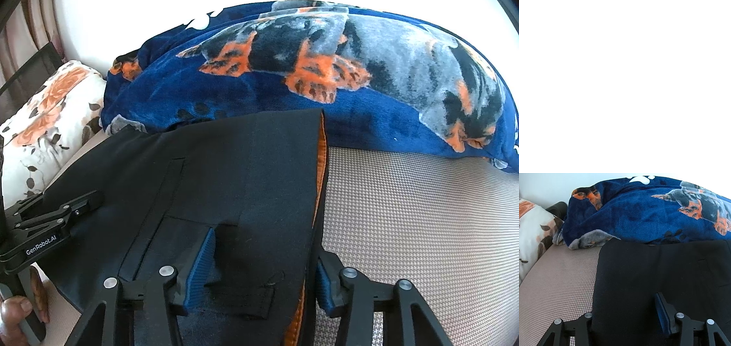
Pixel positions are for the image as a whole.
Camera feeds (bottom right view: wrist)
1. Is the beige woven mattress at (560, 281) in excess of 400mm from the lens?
no
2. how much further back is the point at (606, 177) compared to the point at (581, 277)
about 107mm
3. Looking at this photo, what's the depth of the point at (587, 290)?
about 168mm
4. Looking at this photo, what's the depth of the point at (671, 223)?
about 202mm
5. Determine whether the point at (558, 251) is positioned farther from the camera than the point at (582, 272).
yes
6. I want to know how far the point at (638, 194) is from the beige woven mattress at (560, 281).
about 249mm
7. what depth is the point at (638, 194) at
about 221mm
